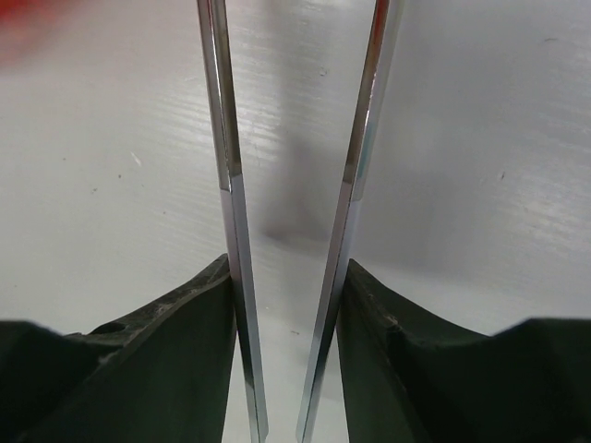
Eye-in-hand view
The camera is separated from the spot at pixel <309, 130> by 5.5in.
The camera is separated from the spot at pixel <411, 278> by 6.5in.
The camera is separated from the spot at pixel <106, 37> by 5.4in.
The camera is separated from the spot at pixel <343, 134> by 5.5in.
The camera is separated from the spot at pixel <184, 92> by 5.6in.
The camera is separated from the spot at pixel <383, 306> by 3.5in.
